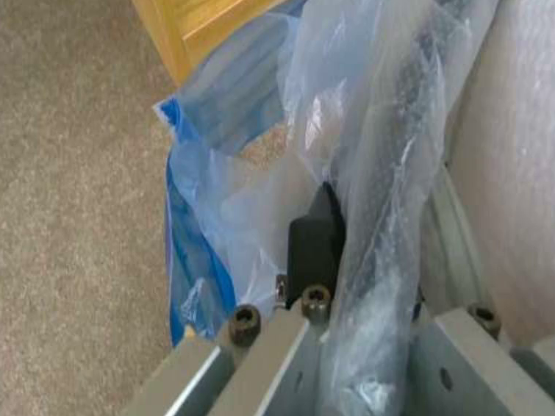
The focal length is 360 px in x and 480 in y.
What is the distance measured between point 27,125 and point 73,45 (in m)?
0.096

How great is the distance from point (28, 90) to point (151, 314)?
26.7cm

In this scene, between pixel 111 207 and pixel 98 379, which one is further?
pixel 111 207

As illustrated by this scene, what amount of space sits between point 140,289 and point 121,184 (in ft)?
0.321

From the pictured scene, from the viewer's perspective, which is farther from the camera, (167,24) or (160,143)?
(160,143)

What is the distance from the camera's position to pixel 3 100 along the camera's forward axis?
0.457 m

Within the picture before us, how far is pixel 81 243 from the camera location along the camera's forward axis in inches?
16.39

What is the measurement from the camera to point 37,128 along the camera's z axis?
449 mm

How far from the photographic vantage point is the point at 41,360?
38.6 cm

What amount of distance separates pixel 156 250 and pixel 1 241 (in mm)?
170

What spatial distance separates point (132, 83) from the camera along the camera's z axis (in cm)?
46.6

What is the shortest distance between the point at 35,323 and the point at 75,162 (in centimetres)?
14.2

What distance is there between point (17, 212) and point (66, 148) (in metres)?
0.074

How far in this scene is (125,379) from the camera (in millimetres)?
382

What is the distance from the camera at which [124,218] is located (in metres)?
0.424

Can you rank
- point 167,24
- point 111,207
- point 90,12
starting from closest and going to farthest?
point 167,24, point 111,207, point 90,12

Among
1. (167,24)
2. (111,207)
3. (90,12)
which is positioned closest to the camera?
(167,24)

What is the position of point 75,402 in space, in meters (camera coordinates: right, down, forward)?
(-0.206, 0.149, 0.376)

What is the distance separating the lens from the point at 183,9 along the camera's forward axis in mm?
382

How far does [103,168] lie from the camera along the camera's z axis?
0.438 meters

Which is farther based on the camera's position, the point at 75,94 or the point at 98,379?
the point at 75,94

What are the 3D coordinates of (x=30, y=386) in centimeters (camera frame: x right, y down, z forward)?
(-25.2, 13.8, 37.9)

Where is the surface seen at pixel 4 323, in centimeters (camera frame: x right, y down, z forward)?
(-28.7, 9.1, 39.4)
